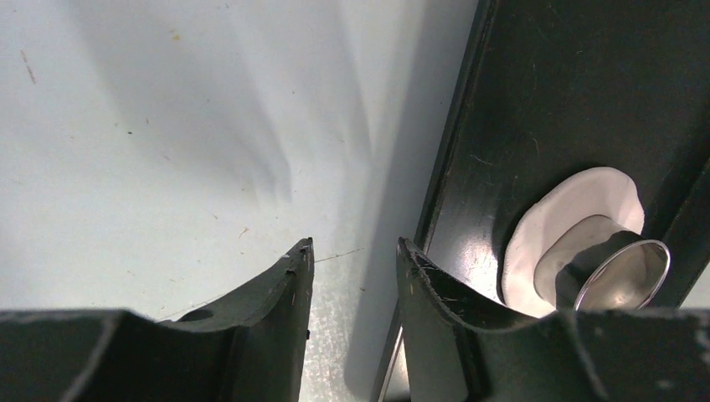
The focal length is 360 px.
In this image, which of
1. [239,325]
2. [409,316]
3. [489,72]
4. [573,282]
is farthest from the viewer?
[573,282]

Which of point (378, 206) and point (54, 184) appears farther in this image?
point (378, 206)

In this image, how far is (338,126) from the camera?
0.505 feet

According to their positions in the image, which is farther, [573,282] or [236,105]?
[573,282]

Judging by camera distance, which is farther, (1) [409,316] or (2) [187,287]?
(2) [187,287]

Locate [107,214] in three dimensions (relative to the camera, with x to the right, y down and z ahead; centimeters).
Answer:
(-9.7, 0.5, 13.9)

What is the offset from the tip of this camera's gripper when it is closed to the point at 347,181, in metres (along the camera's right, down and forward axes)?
(-0.003, -0.028, 0.017)

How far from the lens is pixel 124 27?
4.59 inches

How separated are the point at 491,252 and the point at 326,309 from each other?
102mm

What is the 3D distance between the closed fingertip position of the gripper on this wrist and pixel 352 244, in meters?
0.032

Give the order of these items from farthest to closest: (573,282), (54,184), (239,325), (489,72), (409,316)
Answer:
(573,282)
(489,72)
(54,184)
(409,316)
(239,325)

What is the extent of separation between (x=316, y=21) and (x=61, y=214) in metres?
0.120

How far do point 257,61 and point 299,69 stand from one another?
1.6cm

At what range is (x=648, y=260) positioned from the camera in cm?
20.0

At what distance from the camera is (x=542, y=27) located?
161mm

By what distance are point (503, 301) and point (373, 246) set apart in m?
0.107

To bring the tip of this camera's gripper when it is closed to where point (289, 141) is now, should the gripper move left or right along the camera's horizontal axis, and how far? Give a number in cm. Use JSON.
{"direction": "left", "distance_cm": 2.7}

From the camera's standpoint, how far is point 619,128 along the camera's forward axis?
0.646 feet

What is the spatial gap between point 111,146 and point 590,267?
0.747 ft

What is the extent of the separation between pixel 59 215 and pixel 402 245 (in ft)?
0.423

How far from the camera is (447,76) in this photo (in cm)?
16.0

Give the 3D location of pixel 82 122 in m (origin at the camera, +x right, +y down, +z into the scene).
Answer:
(-0.096, -0.027, 0.124)

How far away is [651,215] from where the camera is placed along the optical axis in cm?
24.1

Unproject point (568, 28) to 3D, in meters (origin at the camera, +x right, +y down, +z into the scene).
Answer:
(0.098, -0.080, 0.165)

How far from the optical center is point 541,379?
0.038 m

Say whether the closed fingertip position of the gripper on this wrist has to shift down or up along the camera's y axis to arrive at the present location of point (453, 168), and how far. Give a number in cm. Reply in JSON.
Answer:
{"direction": "up", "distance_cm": 3.5}

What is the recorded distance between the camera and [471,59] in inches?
6.14
